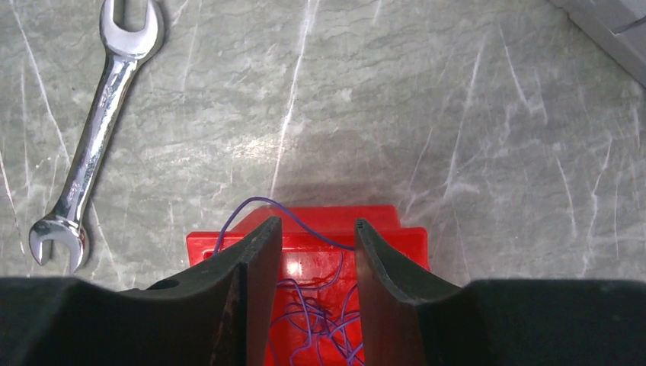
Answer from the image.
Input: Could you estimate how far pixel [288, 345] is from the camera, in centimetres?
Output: 25.9 centimetres
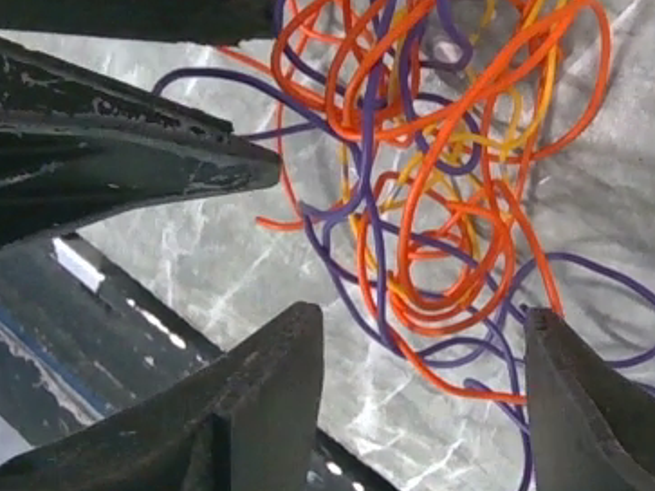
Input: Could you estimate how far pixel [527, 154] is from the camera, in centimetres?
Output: 18.2 centimetres
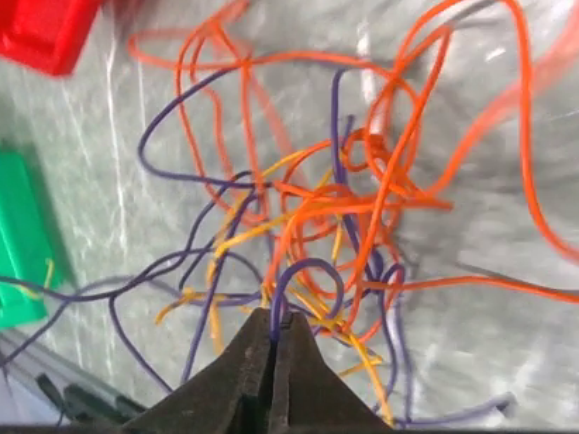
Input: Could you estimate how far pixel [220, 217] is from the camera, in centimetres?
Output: 27.3 centimetres
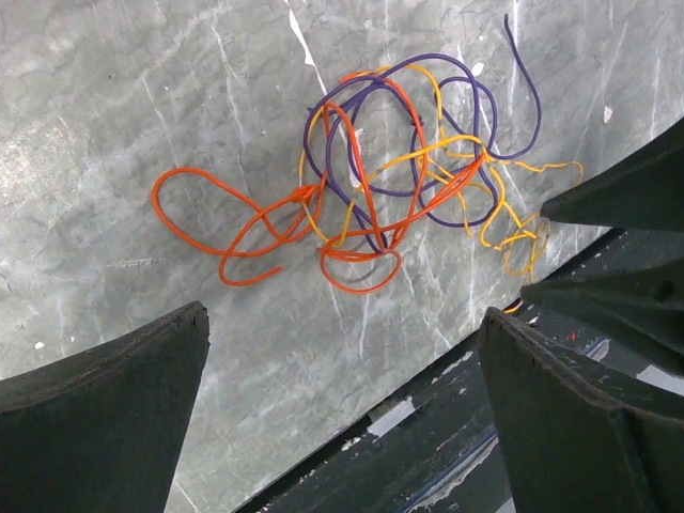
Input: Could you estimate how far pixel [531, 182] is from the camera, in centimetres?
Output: 26.5 centimetres
